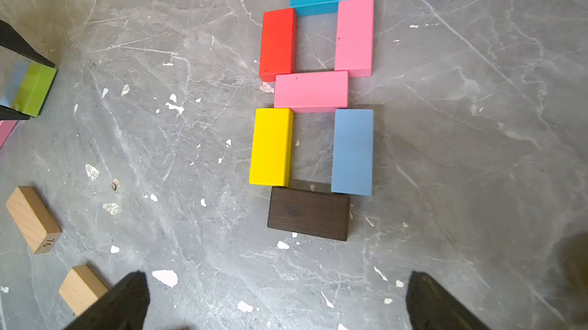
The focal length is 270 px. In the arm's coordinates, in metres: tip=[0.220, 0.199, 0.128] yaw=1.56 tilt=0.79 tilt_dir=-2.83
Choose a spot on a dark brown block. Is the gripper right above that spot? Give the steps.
Dark brown block: at (308, 213)
Going straight down, the gripper lands at: (320, 249)
Offset right in the image ≈ -0.005 m
Offset up in the image ≈ 0.025 m
Image right, in the arm's axes = (cos(yaw), sin(yaw)) = (cos(1.56), sin(1.56)) = (0.011, 1.000)
Image up, in the arm's axes = (-sin(yaw), cos(yaw)) = (-1.000, 0.011)
Move = offset right × image right + offset up × image up = -0.005 × (0.011, 1.000) + 0.025 × (-1.000, 0.011) = (-0.025, -0.005) m
Target = tip + move = (0.220, 0.199) + (-0.025, -0.005) = (0.195, 0.194) m
Distance to move = √((-0.025)² + (-0.005)²) = 0.025 m
Lined up (within 0.02 m)? 0.025 ≥ 0.02, so no
